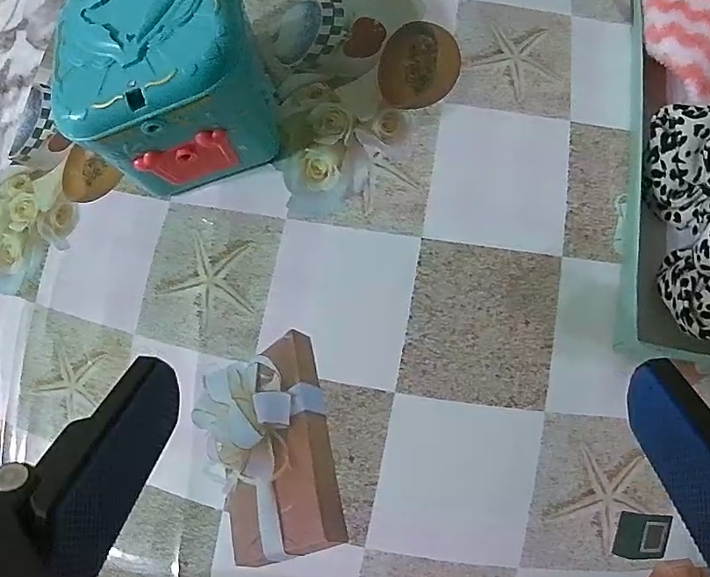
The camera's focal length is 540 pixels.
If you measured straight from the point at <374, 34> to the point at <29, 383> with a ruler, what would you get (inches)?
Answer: roughly 10.1in
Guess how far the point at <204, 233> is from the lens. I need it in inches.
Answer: roughly 9.7in
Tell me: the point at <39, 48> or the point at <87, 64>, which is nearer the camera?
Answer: the point at <87, 64>
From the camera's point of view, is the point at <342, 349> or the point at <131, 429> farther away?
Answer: the point at <342, 349>
